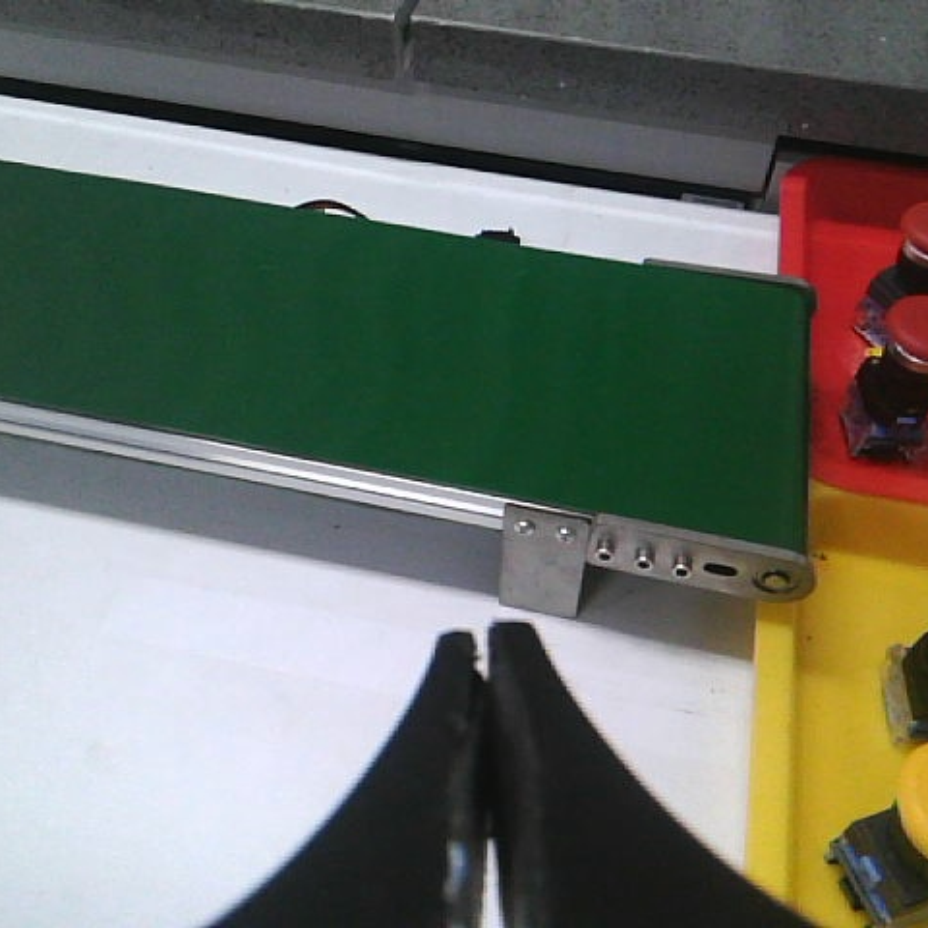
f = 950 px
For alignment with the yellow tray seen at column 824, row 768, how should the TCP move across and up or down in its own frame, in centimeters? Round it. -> It's 13 centimeters to the right and 17 centimeters down in the gripper's frame.
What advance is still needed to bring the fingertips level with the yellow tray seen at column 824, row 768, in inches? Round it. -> About 8 inches.
